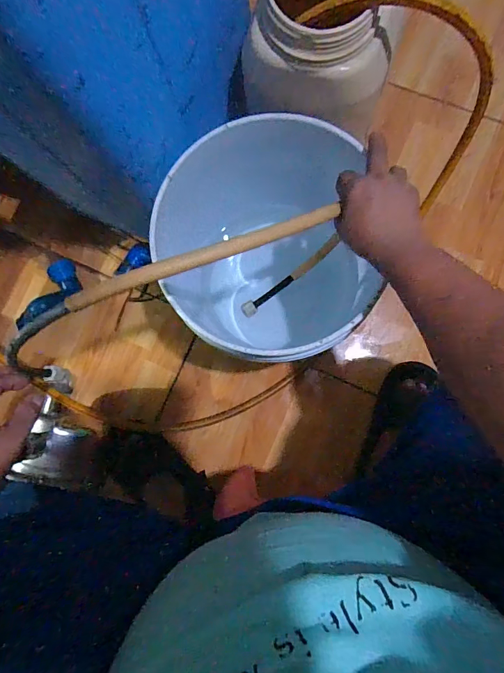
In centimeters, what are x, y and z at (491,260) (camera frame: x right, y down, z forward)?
(44.7, -14.0, 72.6)

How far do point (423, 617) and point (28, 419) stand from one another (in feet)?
1.153

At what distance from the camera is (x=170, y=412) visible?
29.57 inches

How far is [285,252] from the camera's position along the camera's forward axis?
29.15 inches

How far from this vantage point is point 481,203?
741mm

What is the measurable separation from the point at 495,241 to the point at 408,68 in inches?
15.27

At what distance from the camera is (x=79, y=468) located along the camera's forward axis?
2.121 ft

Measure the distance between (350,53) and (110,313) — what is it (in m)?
0.593

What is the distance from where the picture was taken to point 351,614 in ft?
0.793

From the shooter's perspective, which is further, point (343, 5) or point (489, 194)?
point (489, 194)

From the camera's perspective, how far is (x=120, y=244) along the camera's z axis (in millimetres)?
800

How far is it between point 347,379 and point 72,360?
54.5cm

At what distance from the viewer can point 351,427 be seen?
2.375 feet

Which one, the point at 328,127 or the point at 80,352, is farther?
the point at 80,352

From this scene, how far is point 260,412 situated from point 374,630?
0.519 meters

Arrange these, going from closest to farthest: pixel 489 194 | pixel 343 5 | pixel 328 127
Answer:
pixel 343 5 → pixel 328 127 → pixel 489 194

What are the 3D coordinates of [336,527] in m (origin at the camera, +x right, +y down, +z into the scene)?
(0.070, 0.159, 0.324)

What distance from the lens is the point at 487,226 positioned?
2.411ft

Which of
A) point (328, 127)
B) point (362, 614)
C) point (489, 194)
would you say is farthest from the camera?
point (489, 194)

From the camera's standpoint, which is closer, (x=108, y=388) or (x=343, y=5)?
(x=343, y=5)

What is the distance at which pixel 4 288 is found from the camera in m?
0.814

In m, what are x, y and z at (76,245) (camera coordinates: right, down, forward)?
(-0.362, -0.188, 0.804)

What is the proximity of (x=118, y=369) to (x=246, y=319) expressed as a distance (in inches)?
10.97
